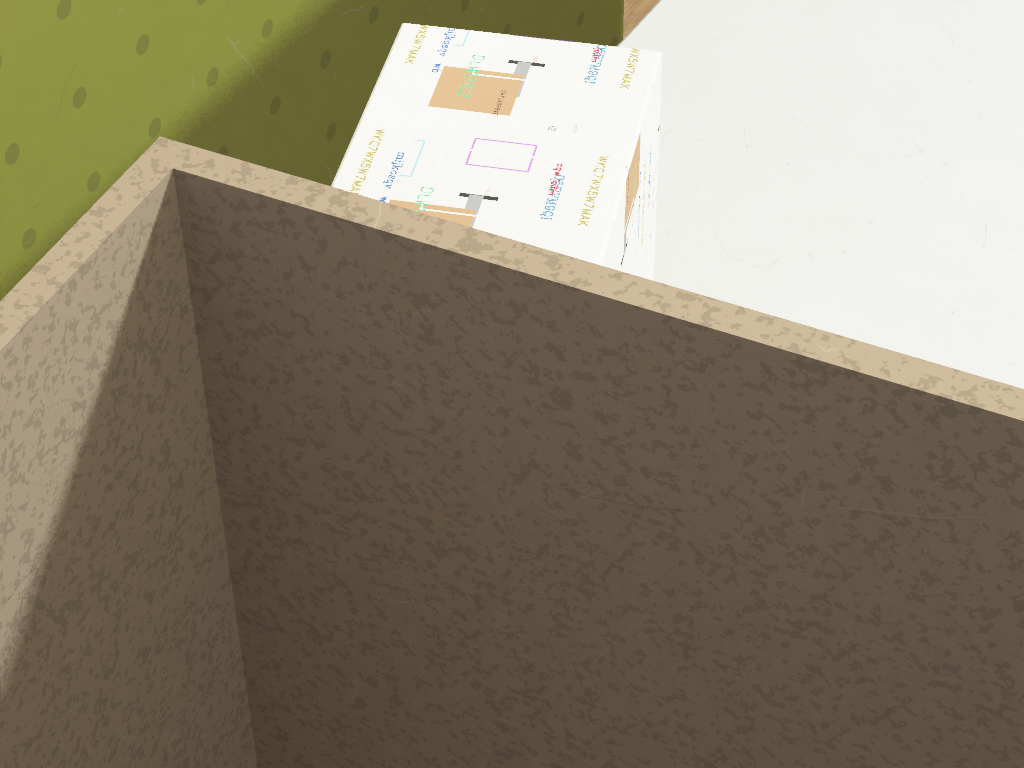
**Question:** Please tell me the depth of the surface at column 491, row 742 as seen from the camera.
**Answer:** Looks like 53.3 centimeters.

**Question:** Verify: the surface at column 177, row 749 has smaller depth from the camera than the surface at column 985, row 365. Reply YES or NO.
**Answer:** YES.

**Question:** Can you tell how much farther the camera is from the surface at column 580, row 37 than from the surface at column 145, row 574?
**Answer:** 105.9 centimeters, approximately.

